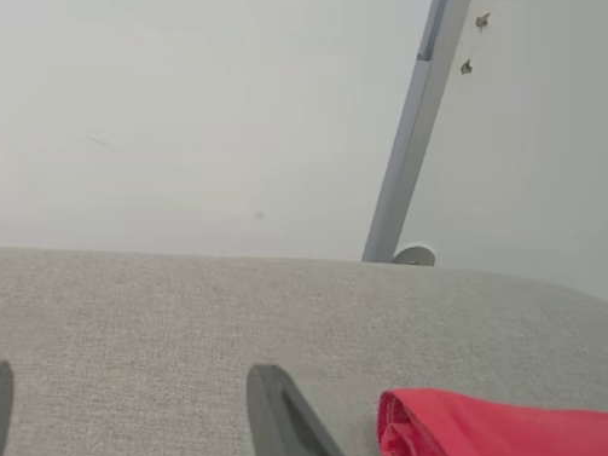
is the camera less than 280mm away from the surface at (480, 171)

no

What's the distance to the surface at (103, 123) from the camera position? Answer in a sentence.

I'd estimate 495mm.

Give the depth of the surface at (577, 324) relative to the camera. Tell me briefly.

Around 389mm.

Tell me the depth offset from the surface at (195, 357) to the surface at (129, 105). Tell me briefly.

Estimated 216mm.

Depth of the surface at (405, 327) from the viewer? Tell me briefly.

Roughly 343mm.

